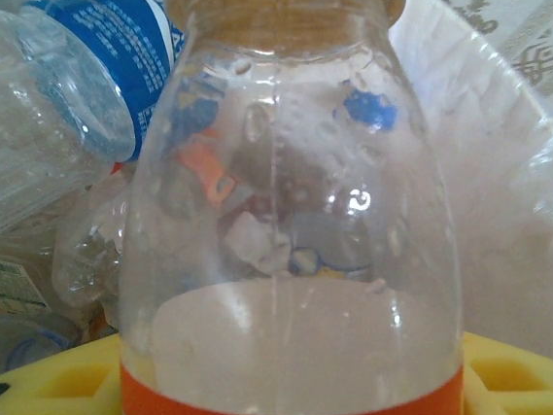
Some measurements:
Question: Which would the camera see as farther away: the spot at (417, 82) or the spot at (483, 404)?
Answer: the spot at (417, 82)

Question: Need the closer of the spot at (461, 394) and the spot at (472, 284) to the camera.
Answer: the spot at (461, 394)

Question: From where this photo was taken, how far away is the spot at (503, 103), in inches? Round it.
Answer: 6 inches

Question: Range to the spot at (531, 28), in inches? Round it.
Answer: 11 inches

